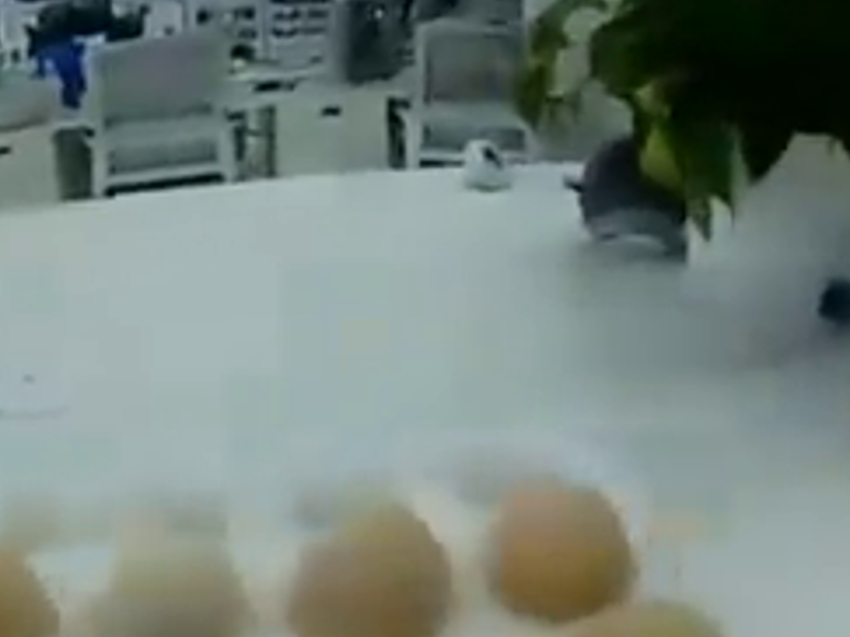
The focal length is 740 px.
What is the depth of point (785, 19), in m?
0.309
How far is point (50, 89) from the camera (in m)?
2.423
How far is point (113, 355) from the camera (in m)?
0.430
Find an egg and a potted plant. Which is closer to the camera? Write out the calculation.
Egg: at (376, 582), depth ≈ 17.6 cm
Potted plant: at (809, 36), depth ≈ 31.0 cm
Compare the depths: 17.6 < 31.0
Closer: egg
